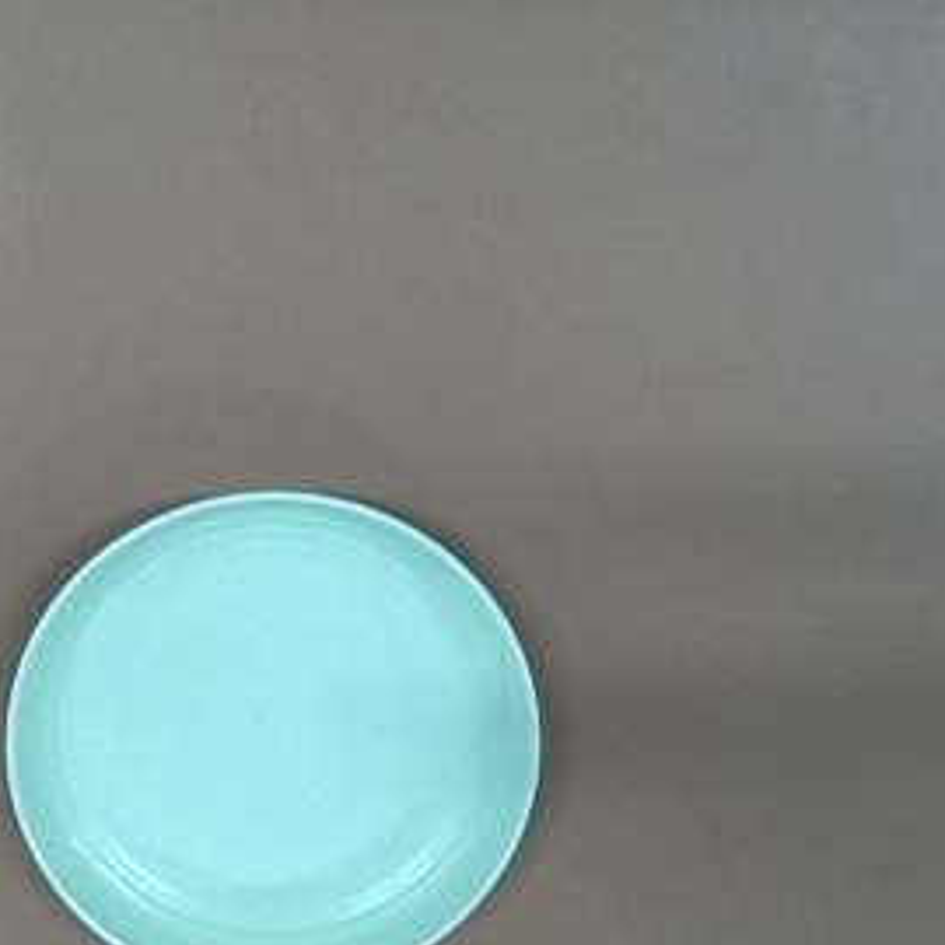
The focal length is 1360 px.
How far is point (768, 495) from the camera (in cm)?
50.7
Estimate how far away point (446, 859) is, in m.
0.524
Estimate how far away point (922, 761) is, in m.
0.529
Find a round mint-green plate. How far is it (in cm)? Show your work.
Pixel: (278, 701)
Endpoints: (8, 743), (537, 743)
Size in pixels = 537 - 8 = 529 px
Physical size ~ 19.7 cm
Distance = focal length * physical size / size in pixels = 1360 * 19.7 / 529 = 50.6 cm
